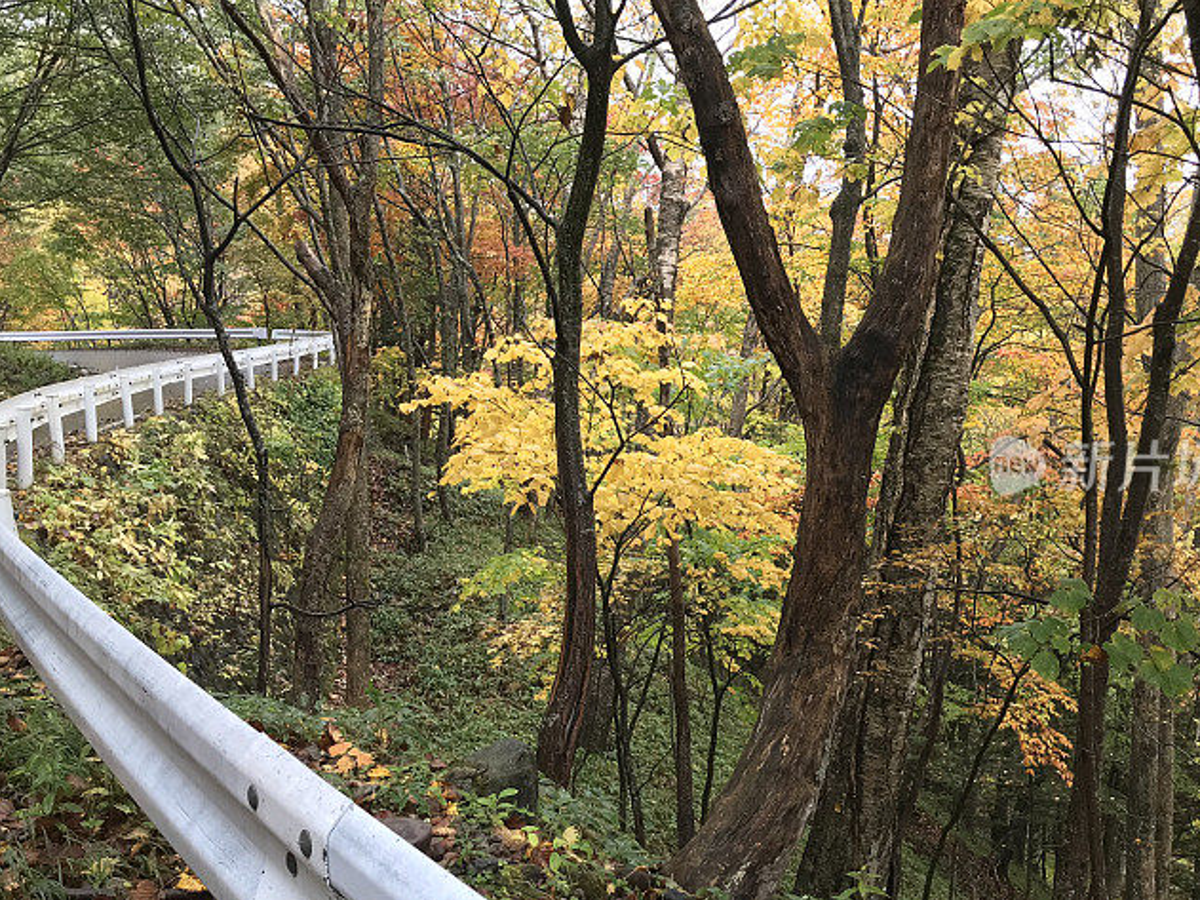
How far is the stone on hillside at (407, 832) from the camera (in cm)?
285.5
